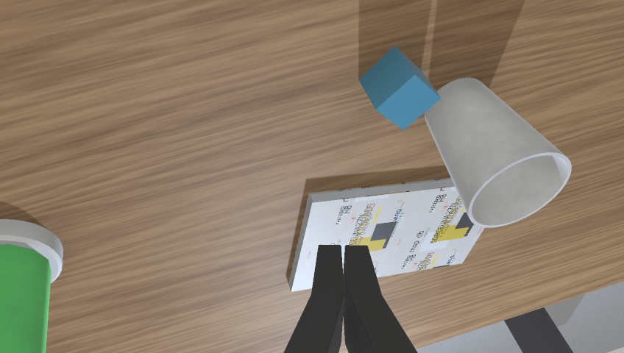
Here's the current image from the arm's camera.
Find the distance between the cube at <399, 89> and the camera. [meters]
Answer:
0.385
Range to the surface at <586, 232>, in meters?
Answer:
0.757
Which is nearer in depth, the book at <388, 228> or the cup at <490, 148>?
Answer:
cup
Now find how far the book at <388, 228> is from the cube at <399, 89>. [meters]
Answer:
0.225
